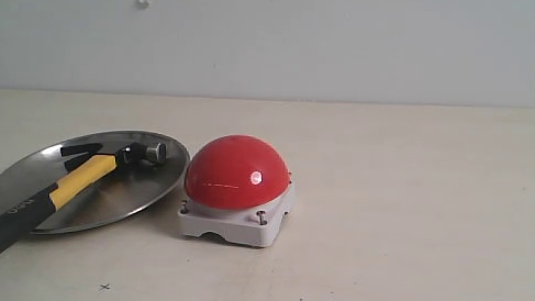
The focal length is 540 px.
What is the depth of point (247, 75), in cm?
72.5
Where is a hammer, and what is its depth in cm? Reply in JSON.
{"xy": [98, 159], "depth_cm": 50.5}
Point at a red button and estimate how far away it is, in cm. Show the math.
Location: (236, 173)
Edges: (188, 172), (287, 172)
Span in pixels = 287 − 188 = 99 px
Physical span ≈ 8.3 cm
Distance = focal length × physical span / span in pixels = 540 × 8.3 / 99 = 45.3 cm
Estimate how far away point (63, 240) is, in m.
0.484
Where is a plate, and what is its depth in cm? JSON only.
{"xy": [132, 189], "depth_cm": 54.8}
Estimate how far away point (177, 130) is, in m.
0.674
